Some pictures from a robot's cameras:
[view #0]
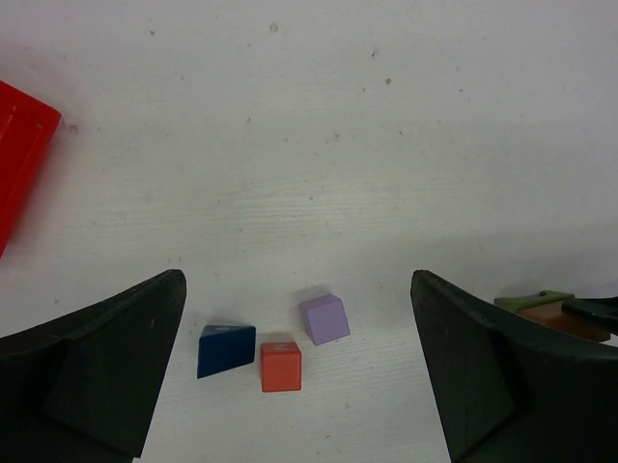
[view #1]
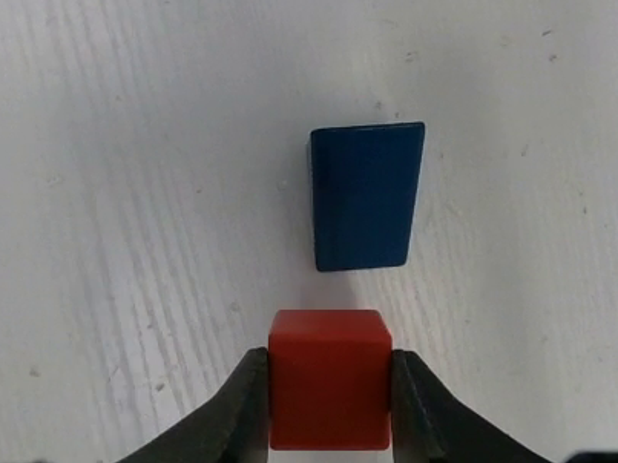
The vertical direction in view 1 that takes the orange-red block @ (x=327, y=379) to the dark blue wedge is up.
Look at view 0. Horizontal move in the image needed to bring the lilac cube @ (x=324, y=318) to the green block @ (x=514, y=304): right.
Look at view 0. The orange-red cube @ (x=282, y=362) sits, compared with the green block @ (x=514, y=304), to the left in the photo.
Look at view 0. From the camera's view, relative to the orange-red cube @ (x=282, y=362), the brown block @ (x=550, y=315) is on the right.
